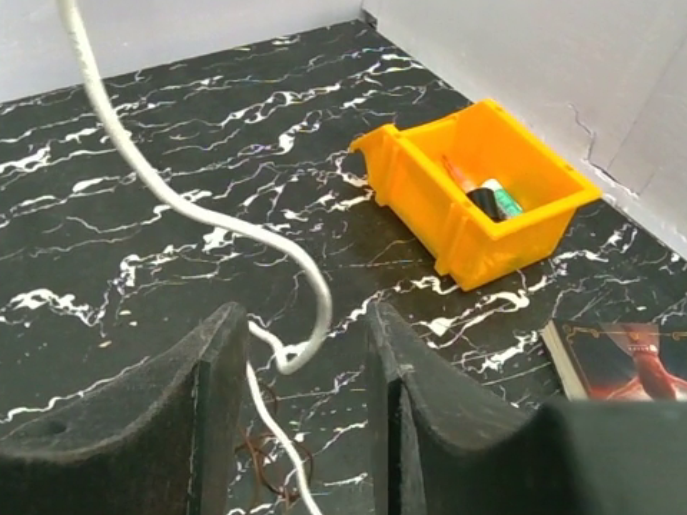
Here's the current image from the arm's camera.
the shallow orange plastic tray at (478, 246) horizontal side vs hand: right
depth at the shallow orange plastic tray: 0.46 m
